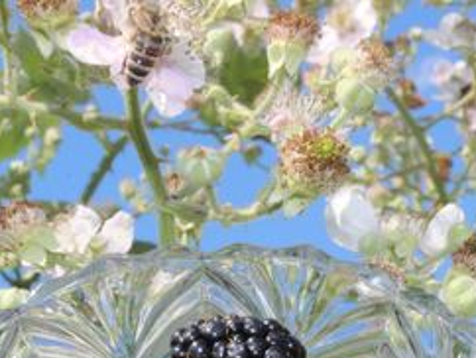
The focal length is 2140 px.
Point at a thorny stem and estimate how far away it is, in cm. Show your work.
Pixel: (150, 166)
Opposite edges: (126, 89), (172, 244)
Size in the image = √((172 − 126)² + (244 − 89)²) = 162 px
Physical size ≈ 3.8 cm
Distance from the camera = focal length × physical size ÷ size in the image = 2140 × 3.8 ÷ 162 = 50.2 cm
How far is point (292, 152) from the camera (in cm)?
48.6
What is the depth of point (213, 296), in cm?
49.6
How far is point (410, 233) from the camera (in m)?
0.50
